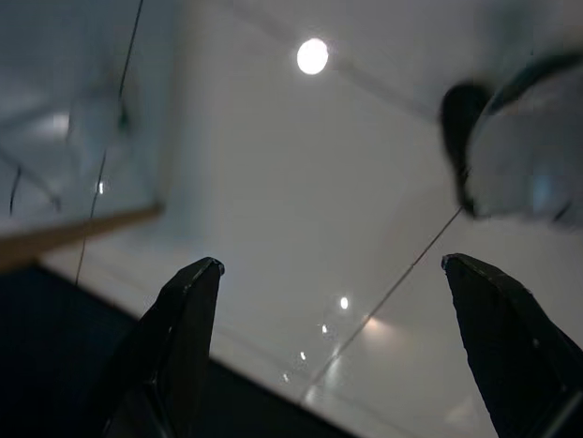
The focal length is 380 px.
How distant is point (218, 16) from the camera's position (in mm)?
598

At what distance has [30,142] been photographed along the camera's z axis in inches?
31.50

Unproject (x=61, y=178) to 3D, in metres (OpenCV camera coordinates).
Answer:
(-0.481, -0.084, 0.800)

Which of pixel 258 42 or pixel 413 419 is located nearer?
pixel 258 42

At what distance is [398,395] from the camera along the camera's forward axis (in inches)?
33.39

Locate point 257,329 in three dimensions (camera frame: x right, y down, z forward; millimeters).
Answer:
(-75, 245, 845)

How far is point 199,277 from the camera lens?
0.093m

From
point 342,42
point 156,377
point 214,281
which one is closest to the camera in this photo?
point 156,377

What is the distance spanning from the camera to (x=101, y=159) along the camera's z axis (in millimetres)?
764

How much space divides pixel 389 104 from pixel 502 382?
1.827ft

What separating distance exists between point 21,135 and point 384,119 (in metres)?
0.743

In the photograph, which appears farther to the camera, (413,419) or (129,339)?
(413,419)

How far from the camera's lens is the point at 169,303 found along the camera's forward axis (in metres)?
0.081

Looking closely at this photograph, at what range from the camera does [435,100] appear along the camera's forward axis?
57.0 cm

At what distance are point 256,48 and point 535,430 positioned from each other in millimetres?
616

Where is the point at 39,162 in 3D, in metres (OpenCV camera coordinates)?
(-0.529, -0.118, 0.805)

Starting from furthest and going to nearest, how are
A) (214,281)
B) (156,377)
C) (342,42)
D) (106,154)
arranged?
(106,154) > (342,42) > (214,281) > (156,377)

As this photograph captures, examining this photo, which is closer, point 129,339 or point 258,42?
point 129,339

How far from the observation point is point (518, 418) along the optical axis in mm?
74

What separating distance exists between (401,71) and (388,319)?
46.4 centimetres

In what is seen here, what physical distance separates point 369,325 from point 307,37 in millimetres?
543

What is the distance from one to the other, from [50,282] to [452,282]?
1012 mm

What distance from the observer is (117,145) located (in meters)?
0.751
